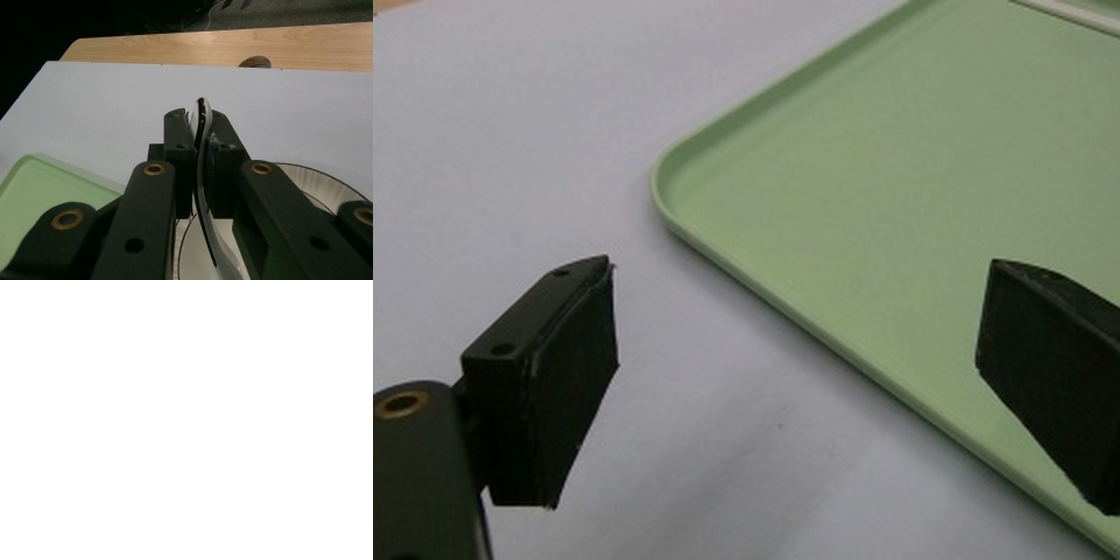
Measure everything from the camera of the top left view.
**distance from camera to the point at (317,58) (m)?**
0.335

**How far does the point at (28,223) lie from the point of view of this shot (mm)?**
371

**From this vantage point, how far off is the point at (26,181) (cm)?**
42.7

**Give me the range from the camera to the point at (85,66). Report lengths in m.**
0.554

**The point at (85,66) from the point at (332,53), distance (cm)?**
47.3

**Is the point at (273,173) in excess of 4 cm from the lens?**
yes

